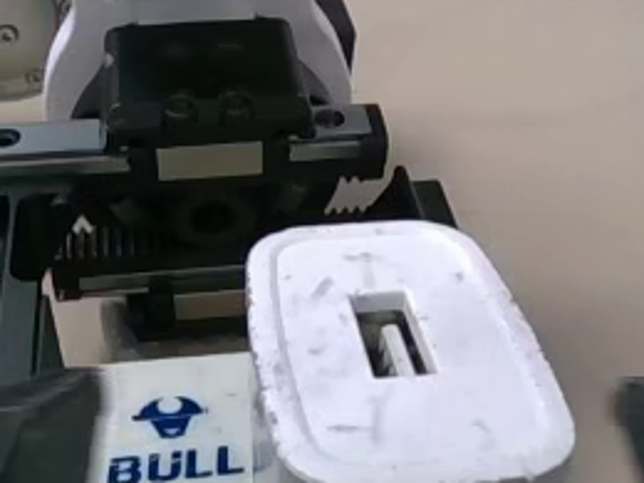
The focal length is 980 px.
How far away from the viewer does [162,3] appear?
0.583ft

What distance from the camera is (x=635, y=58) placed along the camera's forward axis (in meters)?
0.371

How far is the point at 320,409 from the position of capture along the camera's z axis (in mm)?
87

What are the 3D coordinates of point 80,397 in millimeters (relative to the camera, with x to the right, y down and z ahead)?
(-25, 16, 101)

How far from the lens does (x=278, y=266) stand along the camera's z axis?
4.22 inches

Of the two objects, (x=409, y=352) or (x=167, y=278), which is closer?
(x=409, y=352)

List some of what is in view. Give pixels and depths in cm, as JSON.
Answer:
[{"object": "white charger", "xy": [404, 456], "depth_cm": 8.2}]

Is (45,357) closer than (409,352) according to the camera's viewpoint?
No

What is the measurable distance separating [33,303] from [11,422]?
0.309 feet

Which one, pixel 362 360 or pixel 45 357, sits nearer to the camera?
pixel 362 360

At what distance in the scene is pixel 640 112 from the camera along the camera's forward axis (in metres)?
0.330

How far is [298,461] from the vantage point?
82 millimetres

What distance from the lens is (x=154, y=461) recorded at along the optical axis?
140 mm

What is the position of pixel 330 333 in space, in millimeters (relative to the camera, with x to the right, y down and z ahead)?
(1, 9, 97)

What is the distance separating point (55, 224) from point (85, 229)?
0.014 metres

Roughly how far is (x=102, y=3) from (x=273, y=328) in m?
0.099

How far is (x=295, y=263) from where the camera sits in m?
0.108

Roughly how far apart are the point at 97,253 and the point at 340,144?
0.051 metres
